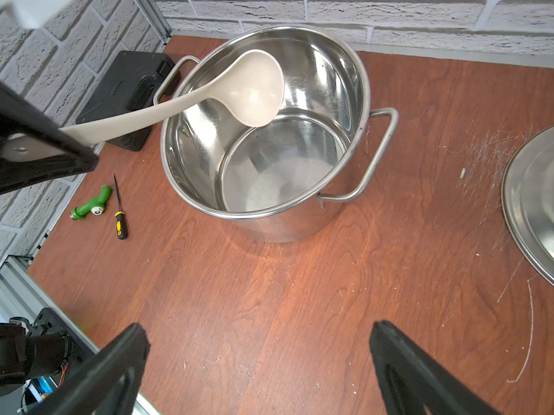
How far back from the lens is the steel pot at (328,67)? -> 0.34 meters
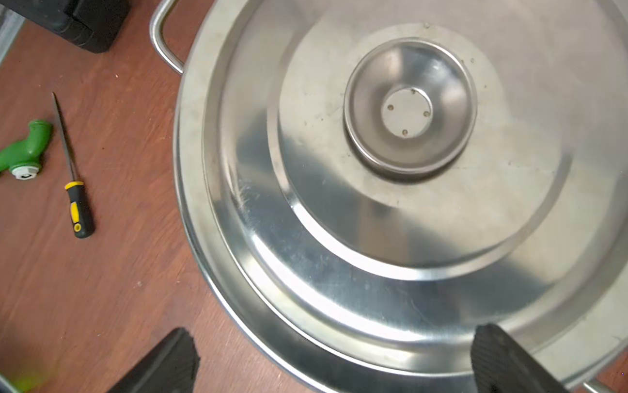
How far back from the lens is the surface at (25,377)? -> 0.40 meters
